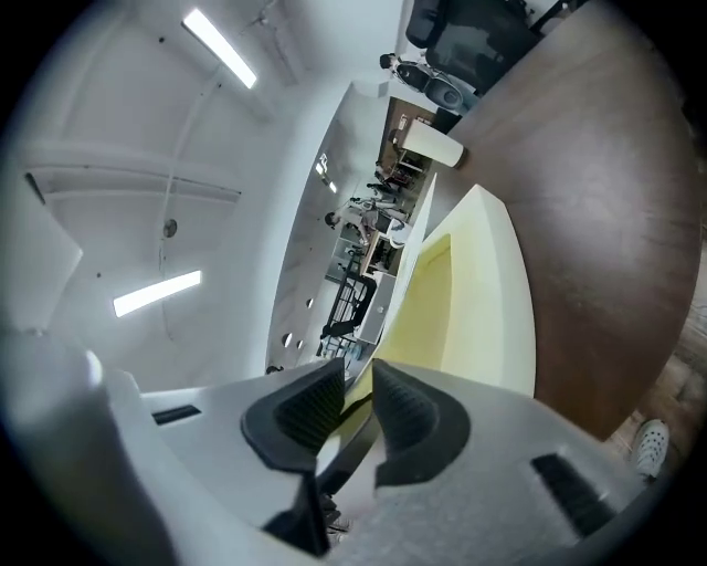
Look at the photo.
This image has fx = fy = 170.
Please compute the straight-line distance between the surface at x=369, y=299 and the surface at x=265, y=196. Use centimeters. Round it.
Approximately 298 centimeters.
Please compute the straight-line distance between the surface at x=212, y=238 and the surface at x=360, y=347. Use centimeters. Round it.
Approximately 352 centimeters.
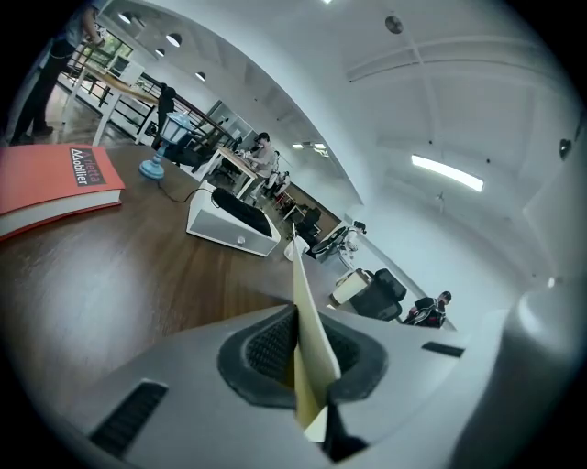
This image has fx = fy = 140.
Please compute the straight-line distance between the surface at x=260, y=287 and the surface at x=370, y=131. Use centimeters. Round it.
Approximately 361 centimeters.
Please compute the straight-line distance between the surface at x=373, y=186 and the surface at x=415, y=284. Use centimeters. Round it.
Approximately 251 centimeters.
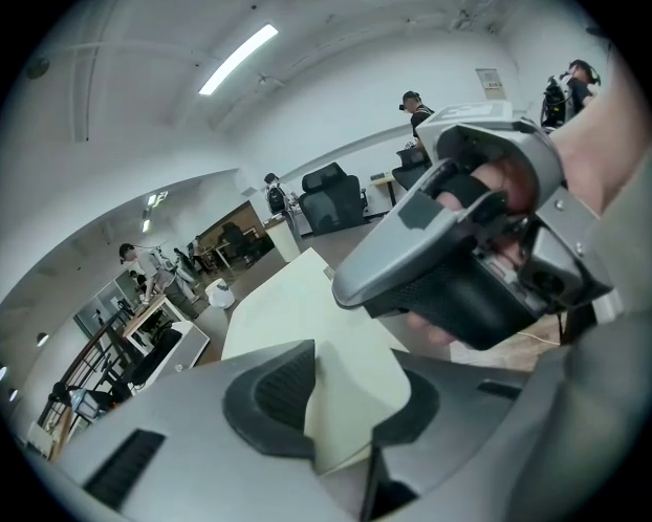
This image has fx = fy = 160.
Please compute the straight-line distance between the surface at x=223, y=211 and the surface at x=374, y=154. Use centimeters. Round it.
Approximately 375 centimeters.
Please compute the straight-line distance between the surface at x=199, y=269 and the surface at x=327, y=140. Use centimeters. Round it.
Approximately 532 centimeters.
